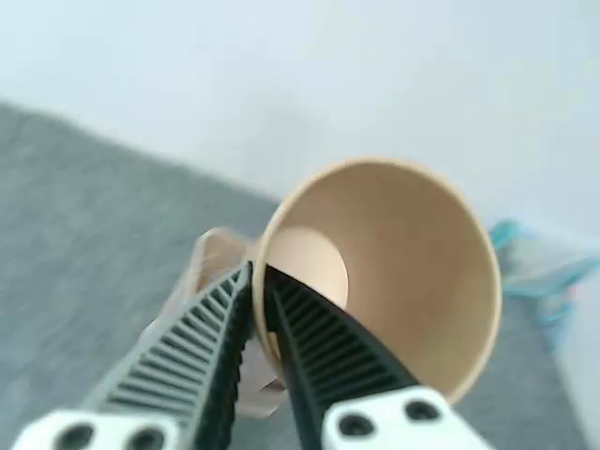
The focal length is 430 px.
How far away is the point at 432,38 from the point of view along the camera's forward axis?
0.444 metres

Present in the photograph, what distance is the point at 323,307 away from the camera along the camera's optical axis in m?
0.108

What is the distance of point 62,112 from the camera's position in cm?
48.1

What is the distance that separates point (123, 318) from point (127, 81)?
0.262m

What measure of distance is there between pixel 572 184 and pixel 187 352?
0.682 meters

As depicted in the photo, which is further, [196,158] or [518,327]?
[518,327]

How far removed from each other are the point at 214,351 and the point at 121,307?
327 millimetres

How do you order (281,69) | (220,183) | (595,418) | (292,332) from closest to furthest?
(292,332) → (281,69) → (220,183) → (595,418)

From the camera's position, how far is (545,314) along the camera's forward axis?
781 mm

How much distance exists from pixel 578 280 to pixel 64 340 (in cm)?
80.9

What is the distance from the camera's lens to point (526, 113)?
1.712ft

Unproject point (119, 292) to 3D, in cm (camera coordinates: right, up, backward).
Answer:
(-15.9, -6.7, -39.6)

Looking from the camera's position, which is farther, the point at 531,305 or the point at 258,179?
the point at 531,305

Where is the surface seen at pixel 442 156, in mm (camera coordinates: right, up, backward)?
(203, 86, -573)

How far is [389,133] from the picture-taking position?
53.9cm

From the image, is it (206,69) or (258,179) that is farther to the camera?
(258,179)

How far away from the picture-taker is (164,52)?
0.449 metres

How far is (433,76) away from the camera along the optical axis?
0.479 m

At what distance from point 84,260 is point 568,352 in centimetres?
76.6

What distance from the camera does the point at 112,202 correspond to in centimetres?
44.9

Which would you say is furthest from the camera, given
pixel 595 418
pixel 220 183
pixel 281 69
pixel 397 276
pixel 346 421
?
pixel 595 418

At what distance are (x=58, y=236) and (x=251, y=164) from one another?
0.256 metres

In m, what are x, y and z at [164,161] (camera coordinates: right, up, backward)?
(-0.154, 0.072, -0.520)
